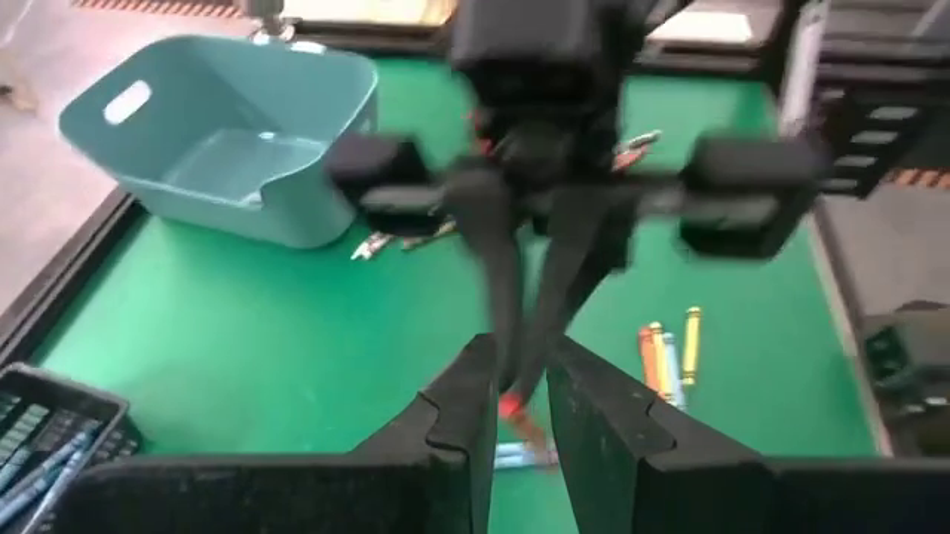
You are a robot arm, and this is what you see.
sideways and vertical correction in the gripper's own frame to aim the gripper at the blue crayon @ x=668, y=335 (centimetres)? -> To line the gripper up with the blue crayon @ x=668, y=335 in its own frame, it should move 15 cm to the right and 14 cm down.
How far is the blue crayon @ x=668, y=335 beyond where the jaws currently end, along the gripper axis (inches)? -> The blue crayon @ x=668, y=335 is 11 in ahead.
